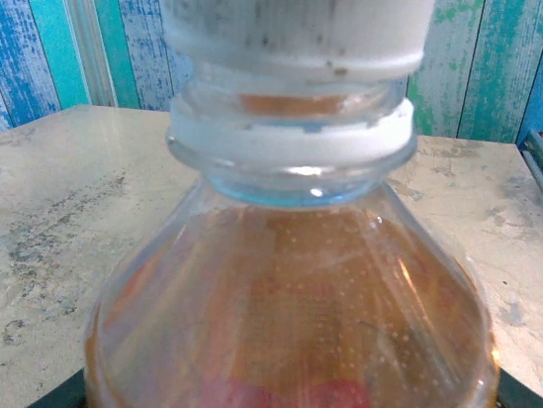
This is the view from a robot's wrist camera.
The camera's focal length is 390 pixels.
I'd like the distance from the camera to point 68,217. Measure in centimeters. 35.9 cm
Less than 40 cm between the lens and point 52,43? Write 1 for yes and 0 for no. 0
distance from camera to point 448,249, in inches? 11.7 in
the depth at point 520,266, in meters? 0.278 m
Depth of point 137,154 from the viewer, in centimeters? 48.6 cm
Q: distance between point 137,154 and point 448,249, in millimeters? 372 mm
